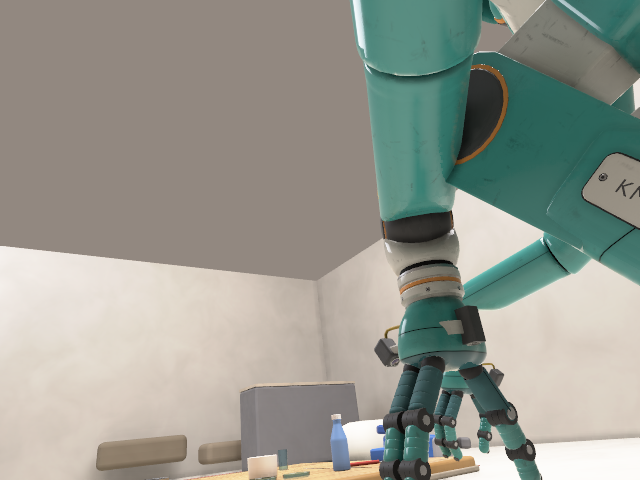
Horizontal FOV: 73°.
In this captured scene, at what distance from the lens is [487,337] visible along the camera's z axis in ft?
9.679

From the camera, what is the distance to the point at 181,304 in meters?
3.988

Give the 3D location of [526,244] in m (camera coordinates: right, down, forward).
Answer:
(1.340, 0.029, 2.805)

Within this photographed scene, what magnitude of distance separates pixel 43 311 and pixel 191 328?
1166 mm

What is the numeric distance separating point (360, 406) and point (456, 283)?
3879 mm

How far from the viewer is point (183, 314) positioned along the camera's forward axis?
155.90 inches

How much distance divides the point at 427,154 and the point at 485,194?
5.2 centimetres

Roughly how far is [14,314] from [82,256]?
2.177ft

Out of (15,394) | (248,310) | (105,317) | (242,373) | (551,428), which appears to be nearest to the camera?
(551,428)

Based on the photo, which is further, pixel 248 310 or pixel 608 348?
pixel 248 310

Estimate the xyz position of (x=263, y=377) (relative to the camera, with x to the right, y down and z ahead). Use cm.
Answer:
(-53.8, 131.0, 412.0)

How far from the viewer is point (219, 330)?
408.0 centimetres

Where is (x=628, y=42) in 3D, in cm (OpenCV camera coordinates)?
(19.9, -12.8, 27.9)

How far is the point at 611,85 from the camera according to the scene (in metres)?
0.311

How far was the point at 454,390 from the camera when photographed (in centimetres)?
74.3

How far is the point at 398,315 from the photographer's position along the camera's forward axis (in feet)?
12.193

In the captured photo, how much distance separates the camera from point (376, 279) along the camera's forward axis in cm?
403.4

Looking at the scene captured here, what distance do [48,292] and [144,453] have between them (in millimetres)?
1484

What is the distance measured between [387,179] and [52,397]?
368.7cm

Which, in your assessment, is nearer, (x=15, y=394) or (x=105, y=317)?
(x=15, y=394)

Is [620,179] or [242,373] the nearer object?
[620,179]

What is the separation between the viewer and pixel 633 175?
237mm

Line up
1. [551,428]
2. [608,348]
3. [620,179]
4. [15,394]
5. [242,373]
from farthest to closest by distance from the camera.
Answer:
1. [242,373]
2. [15,394]
3. [551,428]
4. [608,348]
5. [620,179]
